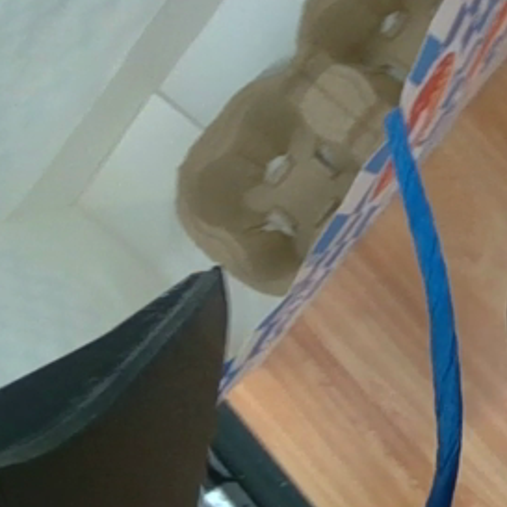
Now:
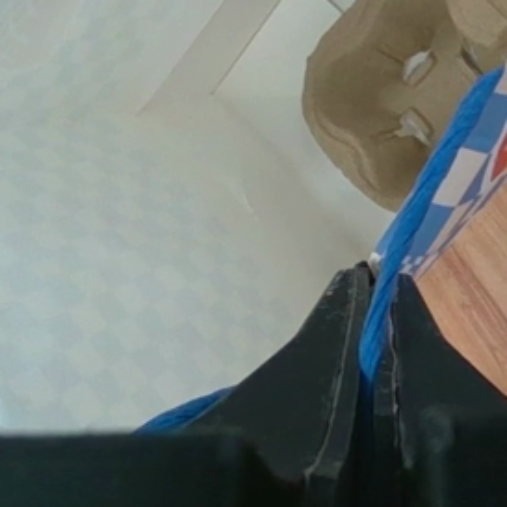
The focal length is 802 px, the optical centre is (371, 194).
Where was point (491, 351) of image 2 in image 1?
[351, 423]
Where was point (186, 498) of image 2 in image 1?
on the gripper
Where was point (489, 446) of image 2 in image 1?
on the gripper
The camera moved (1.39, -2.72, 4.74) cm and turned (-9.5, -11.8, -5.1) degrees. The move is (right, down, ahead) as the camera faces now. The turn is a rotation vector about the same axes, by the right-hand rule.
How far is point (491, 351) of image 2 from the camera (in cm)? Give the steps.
In image 1: (351, 423)
Lens distortion: small
Without the rotation = (351, 423) rotated by (9.5, 11.8, 5.1) degrees = (502, 291)
Parallax in y = 291 - 351 = -60 px
Pixels from centre = 291 - 194 = 97 px
Depth = (focal length * move down - pixels from centre * move ahead) / parallax = (802 * (-2.72) - 97 * 4.74) / (-60) = (-2181.44 - 459.78) / (-60) = -2641.22 / (-60) = 44.0 cm
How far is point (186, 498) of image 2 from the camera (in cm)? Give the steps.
In image 1: it moves with the camera, so can't triangulate
Depth: about 3.2 cm
